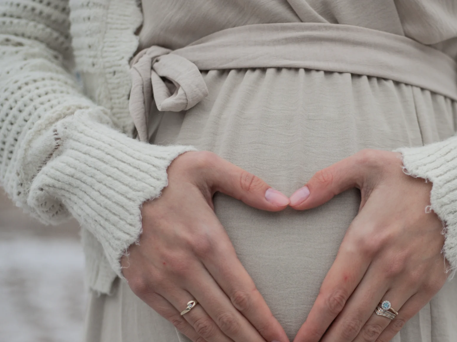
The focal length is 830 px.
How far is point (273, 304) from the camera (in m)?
0.628
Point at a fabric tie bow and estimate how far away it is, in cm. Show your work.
Position in the image: (162, 85)
Endpoints: (131, 115), (189, 60)
Size in pixels = sqrt((189 - 131)^2 + (115 - 60)^2) = 80 px
Real size: about 6.5 cm
Depth = focal length * real size / size in pixels = 830 * 6.5 / 80 = 67.4 cm
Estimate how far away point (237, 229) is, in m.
0.631
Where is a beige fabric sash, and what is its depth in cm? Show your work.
Position in the image: (286, 52)
Endpoints: (131, 72), (450, 57)
Size in pixels = sqrt((450 - 131)^2 + (72 - 57)^2) = 319 px
Real size: about 26.0 cm
Depth = focal length * real size / size in pixels = 830 * 26.0 / 319 = 67.6 cm
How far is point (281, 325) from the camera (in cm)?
62.6
